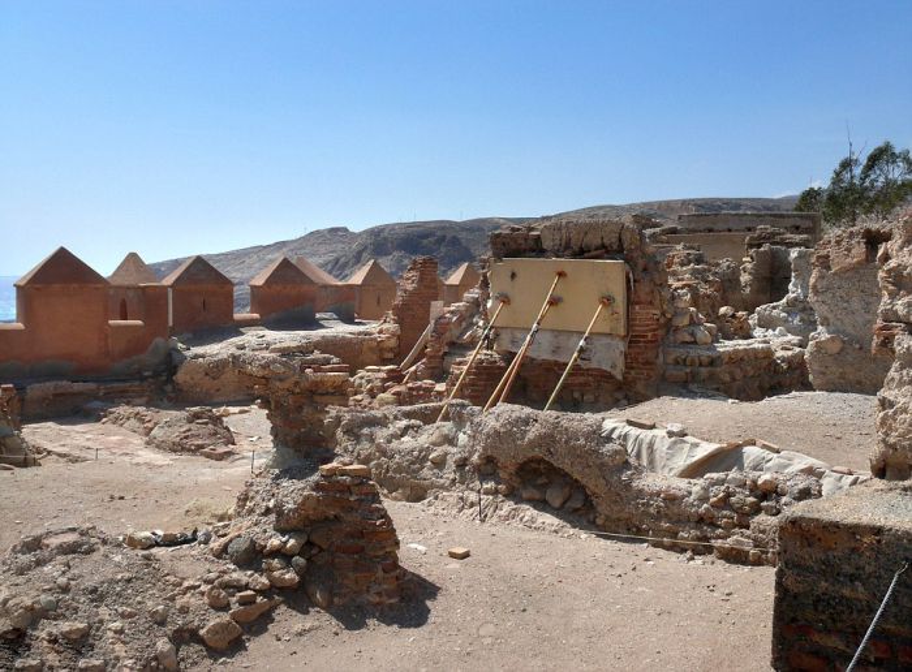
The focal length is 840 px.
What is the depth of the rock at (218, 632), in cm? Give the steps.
Endpoints: (206, 646), (234, 620)
True span ≈ 20.4 cm
Span in the image = √((234 - 206)² + (646 - 620)²) = 38 px
Depth = focal length × true span / span in the image = 840 × 20.4 / 38 = 450.9 cm
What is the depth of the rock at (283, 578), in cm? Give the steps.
Endpoints: (269, 583), (299, 576)
True span ≈ 17.5 cm
Span in the image = √((299 - 269)² + (583 - 576)²) = 31 px
Depth = focal length × true span / span in the image = 840 × 17.5 / 31 = 474.2 cm
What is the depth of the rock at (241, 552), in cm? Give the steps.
Endpoints: (242, 534), (242, 567)
True span ≈ 19.7 cm
Span in the image = 567 - 534 = 33 px
Depth = focal length × true span / span in the image = 840 × 19.7 / 33 = 501.5 cm
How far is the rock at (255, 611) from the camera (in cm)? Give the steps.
Endpoints: (230, 617), (275, 603)
True span ≈ 26.2 cm
Span in the image = √((275 - 230)² + (617 - 603)²) = 47 px
Depth = focal length × true span / span in the image = 840 × 26.2 / 47 = 468.3 cm
